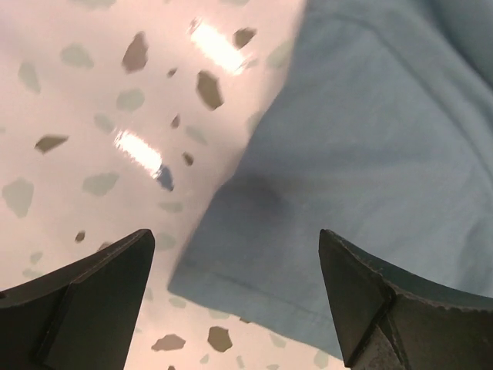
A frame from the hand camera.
Measured against the claw, the blue cloth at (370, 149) lies right.
